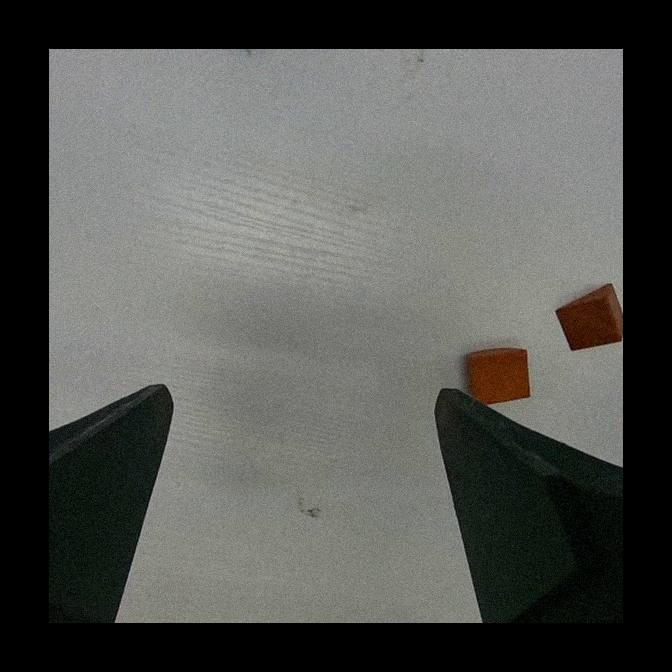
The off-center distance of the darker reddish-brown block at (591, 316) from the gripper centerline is 0.168 m right.
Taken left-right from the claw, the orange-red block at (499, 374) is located 0.110 m right.
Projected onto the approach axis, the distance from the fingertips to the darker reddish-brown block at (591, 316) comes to 0.109 m.
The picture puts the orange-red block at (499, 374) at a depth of 0.273 m.
